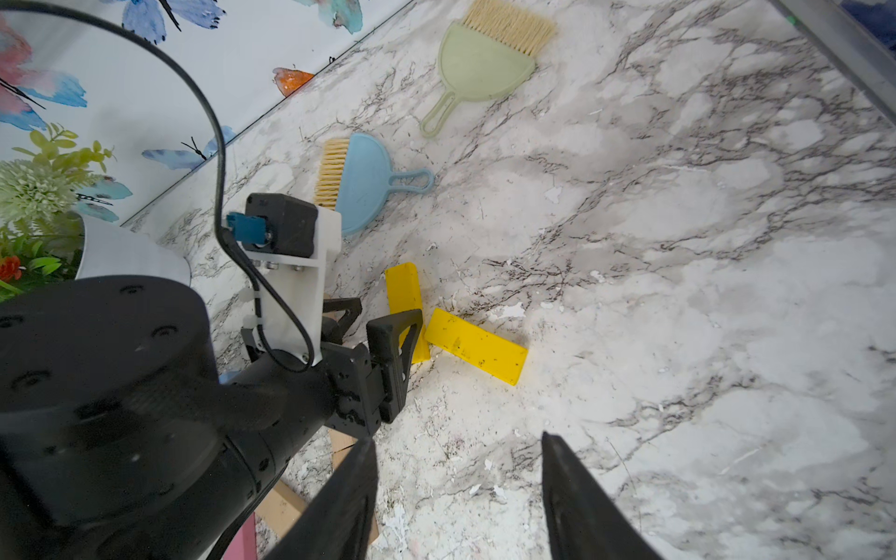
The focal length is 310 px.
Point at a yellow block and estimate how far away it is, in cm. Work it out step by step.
Position in the image: (499, 356)
Edge pixels: (468, 363), (483, 330)
Size in the image = sqrt((483 - 468)^2 + (363 - 330)^2) = 36 px
True size: about 3.0 cm
Depth = focal length * true size / size in the image = 310 * 3.0 / 36 = 25.8 cm
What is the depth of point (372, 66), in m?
0.406
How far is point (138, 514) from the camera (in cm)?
11.0
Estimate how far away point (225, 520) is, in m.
0.138
